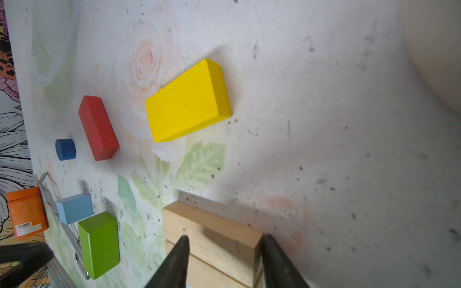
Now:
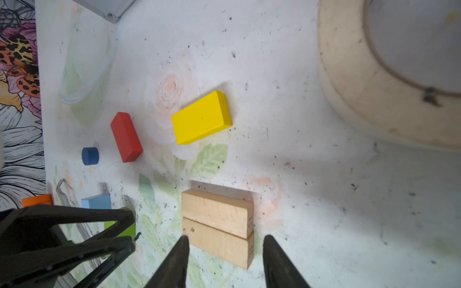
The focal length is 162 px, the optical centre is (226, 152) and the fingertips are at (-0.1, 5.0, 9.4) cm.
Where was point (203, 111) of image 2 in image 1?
[188, 94]
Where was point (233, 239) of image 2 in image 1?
[232, 284]
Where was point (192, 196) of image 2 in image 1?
[176, 215]
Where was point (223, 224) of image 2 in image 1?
[218, 262]
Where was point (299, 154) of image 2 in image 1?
[344, 167]
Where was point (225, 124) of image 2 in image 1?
[221, 114]
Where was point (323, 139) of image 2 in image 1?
[396, 145]
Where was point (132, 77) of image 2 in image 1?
[100, 48]
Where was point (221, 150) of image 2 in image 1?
[217, 153]
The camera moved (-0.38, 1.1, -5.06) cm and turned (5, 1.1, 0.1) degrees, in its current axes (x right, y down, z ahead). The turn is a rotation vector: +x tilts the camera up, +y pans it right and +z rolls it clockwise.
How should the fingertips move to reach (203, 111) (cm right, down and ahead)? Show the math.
Match in image 1: (188, 94)
Lens distortion: small
With the camera's turn undone = (188, 94) rotated by (-5, -1.1, -0.1) degrees = (186, 109)
Parallax in x = 186 - 203 = -17 px
Pixels from centre = 186 - 226 = -40 px
Depth = (focal length * move right - pixels from centre * move ahead) / parallax = (162 * (-0.38) - (-40) * (-5.06)) / (-17) = (-61.56 - 202.4) / (-17) = -263.96 / (-17) = 15.5 cm
Right of the camera ~ -2.2 cm
Down from the camera ~ -3.6 cm
Offset = (right, down, depth) - fingertips = (-2.2, -3.6, 15.5) - (-0.1, 5.0, 9.4) = (-2.1, -8.6, 6.1) cm
Between the fingers? no
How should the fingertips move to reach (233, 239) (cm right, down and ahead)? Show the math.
Match in image 1: (232, 284)
Lens distortion: small
With the camera's turn undone = (232, 284) rotated by (-5, -1.1, -0.1) degrees = (230, 309)
Parallax in y = 309 - 239 = 70 px
Pixels from centre = 309 - 152 = 157 px
Depth = (focal length * move down - pixels from centre * move ahead) / parallax = (162 * 1.1 - 157 * (-5.06)) / 70 = (178.2 - (-794.42)) / 70 = 972.62 / 70 = 13.9 cm
Right of the camera ~ 0.6 cm
Down from the camera ~ 7.0 cm
Offset = (right, down, depth) - fingertips = (0.6, 7.0, 13.9) - (-0.1, 5.0, 9.4) = (0.7, 2.0, 4.5) cm
Between the fingers? no
